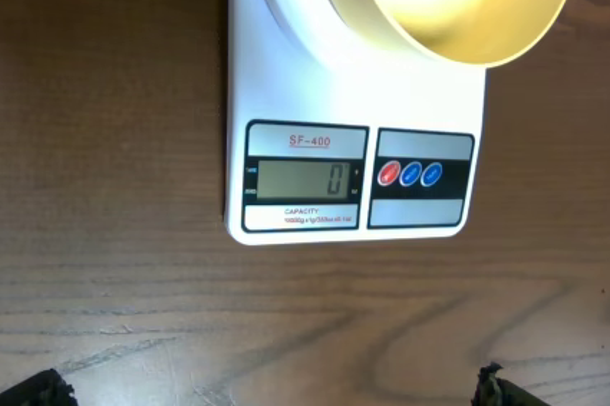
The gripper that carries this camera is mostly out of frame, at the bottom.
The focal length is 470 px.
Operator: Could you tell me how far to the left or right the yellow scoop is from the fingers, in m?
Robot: right 0.10
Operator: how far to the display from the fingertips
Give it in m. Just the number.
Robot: 0.15
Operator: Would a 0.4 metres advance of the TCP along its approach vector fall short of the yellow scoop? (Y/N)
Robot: N
